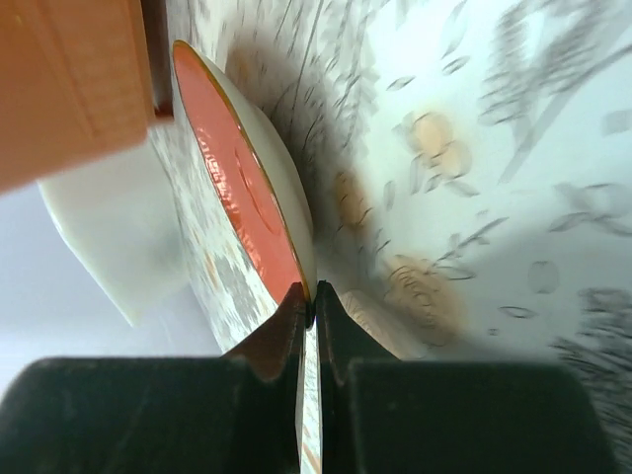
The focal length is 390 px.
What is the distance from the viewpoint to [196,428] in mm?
31

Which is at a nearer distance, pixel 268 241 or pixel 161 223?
pixel 268 241

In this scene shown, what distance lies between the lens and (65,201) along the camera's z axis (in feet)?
1.313

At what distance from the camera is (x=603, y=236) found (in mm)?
62

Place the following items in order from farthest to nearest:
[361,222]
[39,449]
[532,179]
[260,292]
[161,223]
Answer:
[161,223] > [260,292] > [361,222] > [532,179] > [39,449]

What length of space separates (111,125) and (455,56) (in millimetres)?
266

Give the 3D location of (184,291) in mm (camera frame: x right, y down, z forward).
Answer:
(-292, 111, 855)

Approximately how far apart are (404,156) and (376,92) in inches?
0.68

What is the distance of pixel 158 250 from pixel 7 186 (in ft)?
0.985

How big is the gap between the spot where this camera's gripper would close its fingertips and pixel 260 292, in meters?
0.147

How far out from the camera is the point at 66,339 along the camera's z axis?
768mm

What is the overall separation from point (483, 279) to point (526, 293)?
11 mm

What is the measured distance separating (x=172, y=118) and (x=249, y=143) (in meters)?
0.244

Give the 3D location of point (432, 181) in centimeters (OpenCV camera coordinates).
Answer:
(2.7, -1.4, 9.1)

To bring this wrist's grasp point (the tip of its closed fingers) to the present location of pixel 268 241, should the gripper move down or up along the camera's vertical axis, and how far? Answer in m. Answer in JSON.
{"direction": "up", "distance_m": 0.019}

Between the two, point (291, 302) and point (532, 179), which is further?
point (291, 302)

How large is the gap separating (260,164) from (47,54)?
0.170 meters

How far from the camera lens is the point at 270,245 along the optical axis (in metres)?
0.171

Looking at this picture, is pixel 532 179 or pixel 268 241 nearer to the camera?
pixel 532 179

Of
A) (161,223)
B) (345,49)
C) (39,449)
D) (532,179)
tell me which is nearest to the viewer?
(39,449)

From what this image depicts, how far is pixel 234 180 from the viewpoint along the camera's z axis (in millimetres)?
182

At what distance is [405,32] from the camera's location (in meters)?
0.080

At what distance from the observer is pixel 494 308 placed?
8.9 centimetres

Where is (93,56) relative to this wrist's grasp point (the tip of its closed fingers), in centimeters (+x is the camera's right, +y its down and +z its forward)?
(-12.3, -12.2, 6.4)

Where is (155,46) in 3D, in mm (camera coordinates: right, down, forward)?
(-112, -136, 268)

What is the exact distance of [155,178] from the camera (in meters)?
0.468

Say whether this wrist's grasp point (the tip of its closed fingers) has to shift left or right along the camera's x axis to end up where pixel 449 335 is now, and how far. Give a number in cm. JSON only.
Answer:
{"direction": "right", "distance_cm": 3.8}
